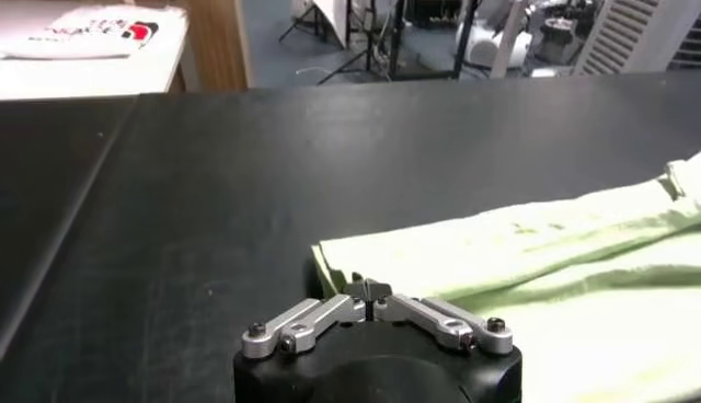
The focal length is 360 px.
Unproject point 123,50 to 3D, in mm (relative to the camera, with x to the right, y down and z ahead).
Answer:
(-417, -277, 654)

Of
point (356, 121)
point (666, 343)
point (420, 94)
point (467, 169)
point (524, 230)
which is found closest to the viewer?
point (666, 343)

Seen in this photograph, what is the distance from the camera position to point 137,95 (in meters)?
0.527

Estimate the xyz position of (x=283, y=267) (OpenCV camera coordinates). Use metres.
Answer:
(-0.058, 0.056, 0.308)

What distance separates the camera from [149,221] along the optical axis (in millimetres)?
340

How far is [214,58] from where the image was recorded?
1014mm

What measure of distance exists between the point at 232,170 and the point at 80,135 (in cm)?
21.2

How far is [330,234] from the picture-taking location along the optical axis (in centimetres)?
34.0

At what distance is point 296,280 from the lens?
0.299 meters

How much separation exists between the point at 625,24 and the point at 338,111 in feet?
4.488

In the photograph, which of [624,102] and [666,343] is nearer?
[666,343]

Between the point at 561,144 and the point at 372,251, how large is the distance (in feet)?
1.148

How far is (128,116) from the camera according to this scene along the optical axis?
1.589ft

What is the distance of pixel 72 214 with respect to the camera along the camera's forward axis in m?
0.342

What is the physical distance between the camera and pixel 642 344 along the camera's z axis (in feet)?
0.850

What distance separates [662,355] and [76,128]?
640mm

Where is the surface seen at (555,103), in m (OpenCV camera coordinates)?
(0.335, -0.161, 0.584)

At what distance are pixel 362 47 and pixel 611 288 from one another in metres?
3.139

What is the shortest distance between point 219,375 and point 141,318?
0.258 feet

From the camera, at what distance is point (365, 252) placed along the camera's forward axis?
0.303 metres

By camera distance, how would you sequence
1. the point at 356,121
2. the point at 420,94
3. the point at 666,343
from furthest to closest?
the point at 420,94
the point at 356,121
the point at 666,343

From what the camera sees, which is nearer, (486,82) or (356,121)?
(356,121)

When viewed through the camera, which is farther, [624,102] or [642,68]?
[642,68]
